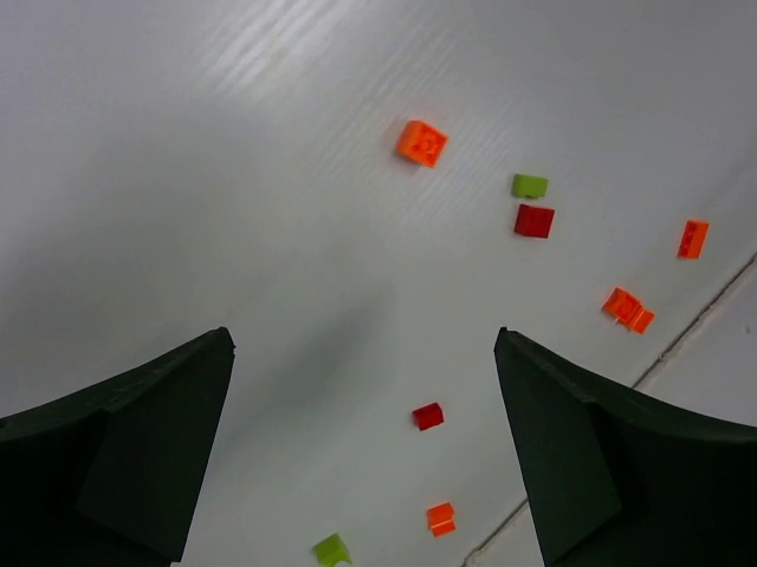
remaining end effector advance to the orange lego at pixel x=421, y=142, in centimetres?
~9.9 centimetres
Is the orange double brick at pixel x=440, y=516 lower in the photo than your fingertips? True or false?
true
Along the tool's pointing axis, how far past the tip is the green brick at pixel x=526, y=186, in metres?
~0.110 metres
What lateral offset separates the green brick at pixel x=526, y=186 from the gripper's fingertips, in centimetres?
right by 8.2 centimetres
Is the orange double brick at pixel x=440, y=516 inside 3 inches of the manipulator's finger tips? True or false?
false
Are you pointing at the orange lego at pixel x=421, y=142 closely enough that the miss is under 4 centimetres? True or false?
true
